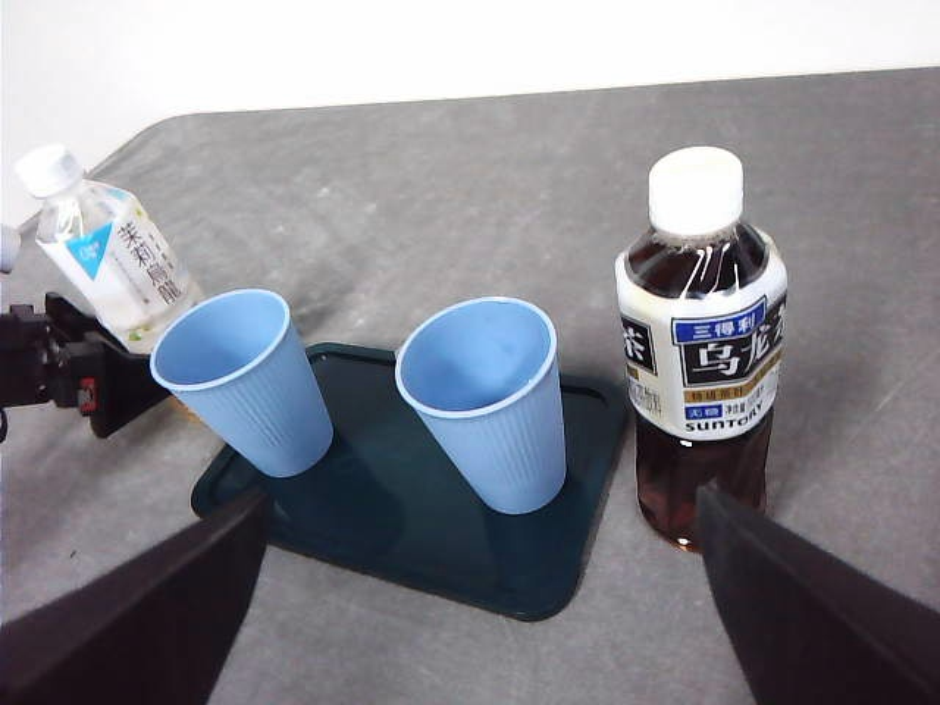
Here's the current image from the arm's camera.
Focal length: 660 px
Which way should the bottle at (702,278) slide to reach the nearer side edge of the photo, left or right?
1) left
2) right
2
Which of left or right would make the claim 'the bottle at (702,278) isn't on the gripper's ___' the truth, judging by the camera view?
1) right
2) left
2
